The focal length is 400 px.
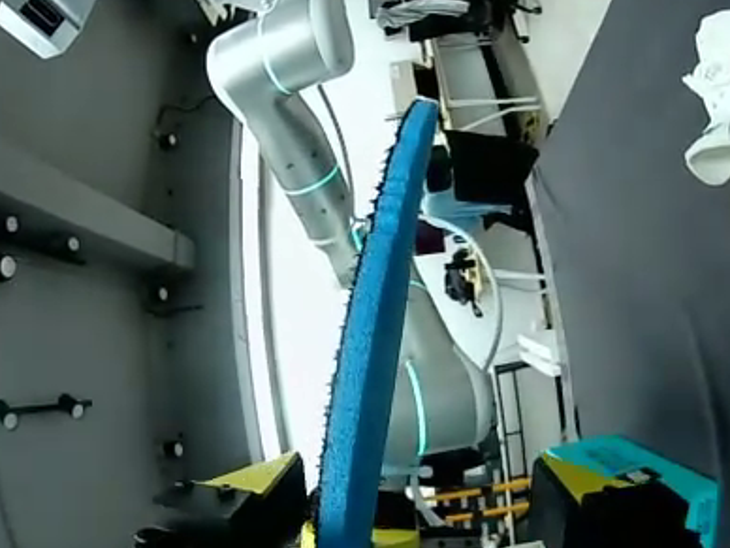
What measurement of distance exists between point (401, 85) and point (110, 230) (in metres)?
2.834

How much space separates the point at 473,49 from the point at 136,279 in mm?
3945

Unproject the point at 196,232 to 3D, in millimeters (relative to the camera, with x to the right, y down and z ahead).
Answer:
(-1517, -389, 3339)

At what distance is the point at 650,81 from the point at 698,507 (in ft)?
1.754

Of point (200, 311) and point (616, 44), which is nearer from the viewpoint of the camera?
point (616, 44)

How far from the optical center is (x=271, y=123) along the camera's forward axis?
49.0 cm

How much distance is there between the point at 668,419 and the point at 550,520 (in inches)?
20.81

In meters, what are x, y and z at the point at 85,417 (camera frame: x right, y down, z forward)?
(-1.856, 0.850, 1.990)

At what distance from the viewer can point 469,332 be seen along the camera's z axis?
10.160ft

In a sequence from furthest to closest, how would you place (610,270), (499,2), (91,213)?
(499,2)
(91,213)
(610,270)

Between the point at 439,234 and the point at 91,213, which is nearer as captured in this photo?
the point at 91,213

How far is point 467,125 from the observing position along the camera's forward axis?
318.7 cm

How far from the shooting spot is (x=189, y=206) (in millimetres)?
3391

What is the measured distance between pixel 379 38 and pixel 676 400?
445.7cm

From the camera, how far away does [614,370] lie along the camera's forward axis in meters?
0.606

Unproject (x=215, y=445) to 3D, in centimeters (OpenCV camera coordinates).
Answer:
(-131.5, 140.6, 299.2)

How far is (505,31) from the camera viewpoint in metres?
3.044

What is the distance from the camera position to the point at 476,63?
3.679 meters

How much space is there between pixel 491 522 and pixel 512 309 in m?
1.704

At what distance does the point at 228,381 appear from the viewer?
307.5 centimetres

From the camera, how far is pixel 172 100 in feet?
11.270

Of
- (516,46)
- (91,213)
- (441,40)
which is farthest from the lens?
(441,40)
